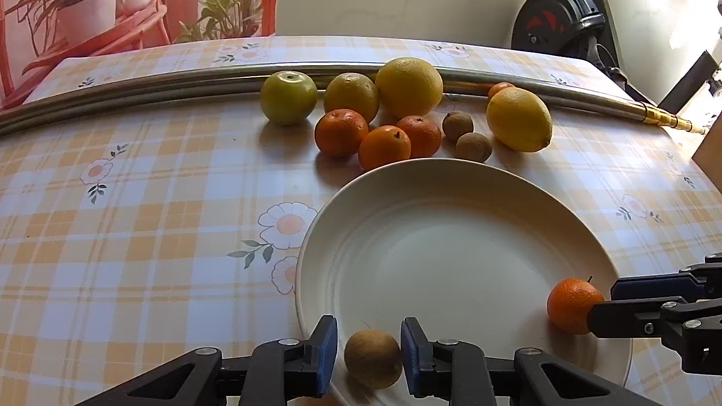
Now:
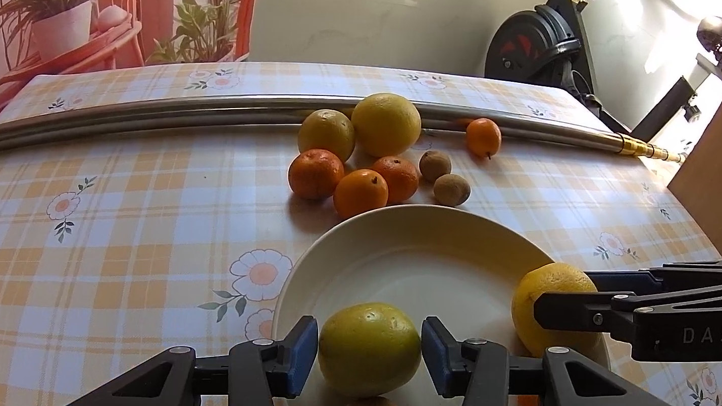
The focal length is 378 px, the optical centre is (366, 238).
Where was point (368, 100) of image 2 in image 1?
[390, 64]
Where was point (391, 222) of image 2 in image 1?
[413, 175]
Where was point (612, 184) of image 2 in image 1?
[636, 151]
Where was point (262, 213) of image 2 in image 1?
[290, 170]
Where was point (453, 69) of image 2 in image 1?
[478, 43]
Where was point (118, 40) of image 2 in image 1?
[144, 23]
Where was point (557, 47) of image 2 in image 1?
[581, 22]
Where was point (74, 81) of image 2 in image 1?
[103, 61]
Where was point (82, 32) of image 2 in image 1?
[108, 17]
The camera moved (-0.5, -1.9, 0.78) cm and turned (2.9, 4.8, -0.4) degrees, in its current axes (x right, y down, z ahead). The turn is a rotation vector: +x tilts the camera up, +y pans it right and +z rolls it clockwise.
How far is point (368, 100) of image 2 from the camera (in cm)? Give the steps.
Same point in image 1: (390, 64)
Lens distortion: too large to triangulate
Depth ~ 30.1 cm
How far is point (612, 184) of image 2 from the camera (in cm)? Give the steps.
Same point in image 1: (636, 151)
Lens distortion: too large to triangulate
Depth ~ 39.2 cm
